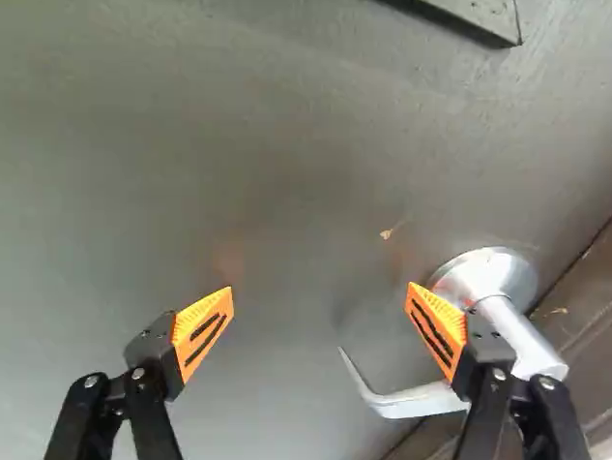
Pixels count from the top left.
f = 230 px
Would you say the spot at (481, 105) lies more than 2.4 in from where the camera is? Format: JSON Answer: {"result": true}
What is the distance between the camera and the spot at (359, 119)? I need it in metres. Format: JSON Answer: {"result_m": 0.129}
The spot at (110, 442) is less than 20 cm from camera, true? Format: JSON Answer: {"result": true}
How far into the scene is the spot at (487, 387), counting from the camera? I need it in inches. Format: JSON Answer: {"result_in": 3.6}
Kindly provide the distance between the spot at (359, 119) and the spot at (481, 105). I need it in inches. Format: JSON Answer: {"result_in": 2.7}
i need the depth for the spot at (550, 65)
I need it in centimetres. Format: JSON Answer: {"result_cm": 11.5}
